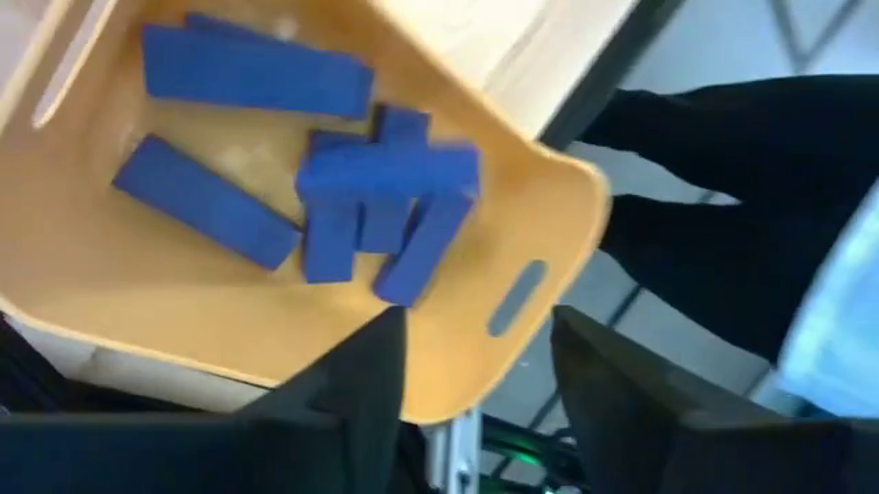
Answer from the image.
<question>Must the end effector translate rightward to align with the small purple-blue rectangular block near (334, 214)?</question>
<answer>Nope.</answer>
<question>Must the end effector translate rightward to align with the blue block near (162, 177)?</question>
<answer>Nope.</answer>
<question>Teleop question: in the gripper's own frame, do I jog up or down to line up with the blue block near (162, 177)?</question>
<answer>up</answer>
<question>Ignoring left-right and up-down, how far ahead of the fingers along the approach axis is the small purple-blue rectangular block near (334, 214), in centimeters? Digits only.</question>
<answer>11.5</answer>
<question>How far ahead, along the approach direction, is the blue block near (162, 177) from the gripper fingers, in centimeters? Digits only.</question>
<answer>8.1</answer>
